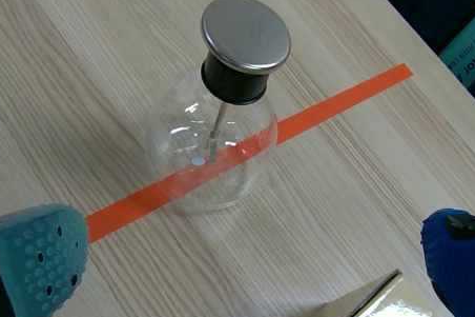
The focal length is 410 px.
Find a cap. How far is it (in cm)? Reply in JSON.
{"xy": [247, 38], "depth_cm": 21.7}
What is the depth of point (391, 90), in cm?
46.9
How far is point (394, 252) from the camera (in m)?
0.382
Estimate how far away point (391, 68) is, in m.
0.485
